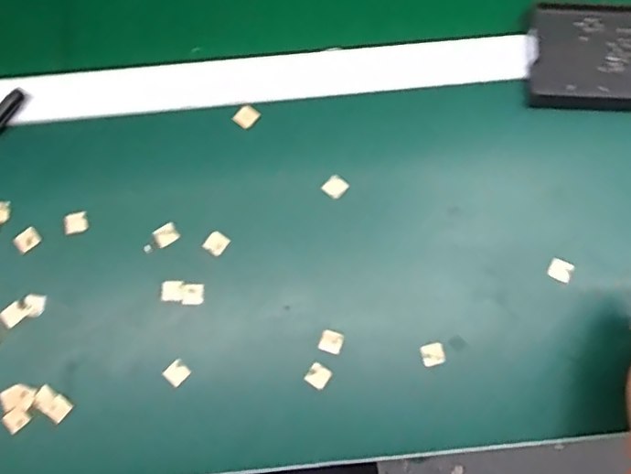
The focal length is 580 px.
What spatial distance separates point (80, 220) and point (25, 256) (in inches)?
2.08

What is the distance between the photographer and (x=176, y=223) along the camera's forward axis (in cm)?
47.5

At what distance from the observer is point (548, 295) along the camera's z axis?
0.47m

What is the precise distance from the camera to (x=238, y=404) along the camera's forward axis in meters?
0.47

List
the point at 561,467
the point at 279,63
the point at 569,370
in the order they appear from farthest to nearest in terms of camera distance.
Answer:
the point at 561,467 → the point at 279,63 → the point at 569,370

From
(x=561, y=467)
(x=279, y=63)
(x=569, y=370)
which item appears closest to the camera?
(x=569, y=370)

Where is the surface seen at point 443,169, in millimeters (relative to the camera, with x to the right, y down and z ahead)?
(107, -56, 482)

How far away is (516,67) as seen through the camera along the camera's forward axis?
503mm

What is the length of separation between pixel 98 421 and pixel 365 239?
0.836 ft

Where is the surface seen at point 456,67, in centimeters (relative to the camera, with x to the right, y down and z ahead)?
(12.4, -14.9, 50.8)

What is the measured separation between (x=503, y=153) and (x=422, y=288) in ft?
0.44

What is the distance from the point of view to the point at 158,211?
47.6 centimetres

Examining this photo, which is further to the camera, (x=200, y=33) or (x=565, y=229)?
(x=200, y=33)

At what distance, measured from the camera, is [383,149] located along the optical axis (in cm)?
48.3

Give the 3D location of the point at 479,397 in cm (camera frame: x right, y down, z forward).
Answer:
(13.0, 12.7, 45.8)

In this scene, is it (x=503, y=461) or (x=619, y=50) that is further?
(x=503, y=461)

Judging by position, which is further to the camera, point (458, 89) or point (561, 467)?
point (561, 467)

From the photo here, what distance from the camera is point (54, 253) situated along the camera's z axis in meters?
0.47

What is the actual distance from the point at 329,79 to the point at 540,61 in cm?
17.8

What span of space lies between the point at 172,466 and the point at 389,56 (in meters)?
0.39

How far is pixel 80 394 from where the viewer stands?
0.45 meters

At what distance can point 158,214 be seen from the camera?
47.5cm

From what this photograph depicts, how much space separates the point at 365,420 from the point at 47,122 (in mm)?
369
